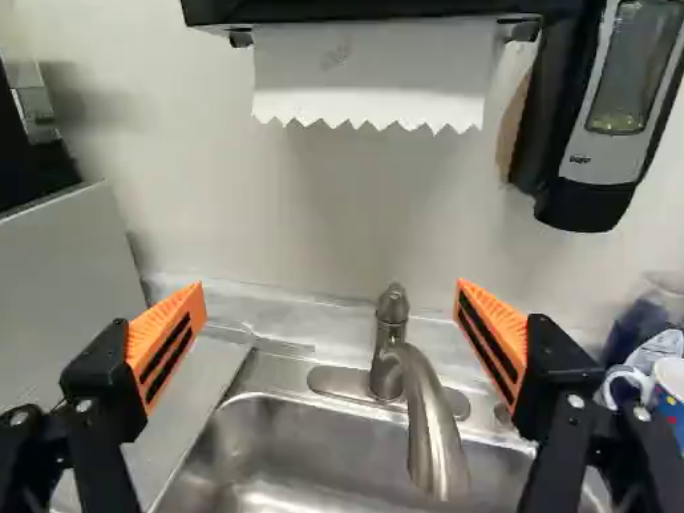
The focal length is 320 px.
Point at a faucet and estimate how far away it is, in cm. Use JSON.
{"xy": [437, 465], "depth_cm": 26.0}
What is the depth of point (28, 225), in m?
0.411
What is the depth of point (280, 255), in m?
0.593
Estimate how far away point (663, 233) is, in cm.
42.3
